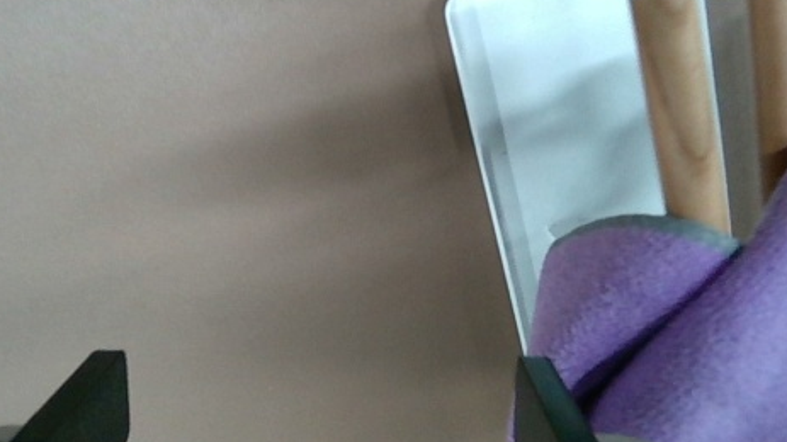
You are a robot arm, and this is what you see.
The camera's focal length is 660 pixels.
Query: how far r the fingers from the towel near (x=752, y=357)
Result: 103 mm.
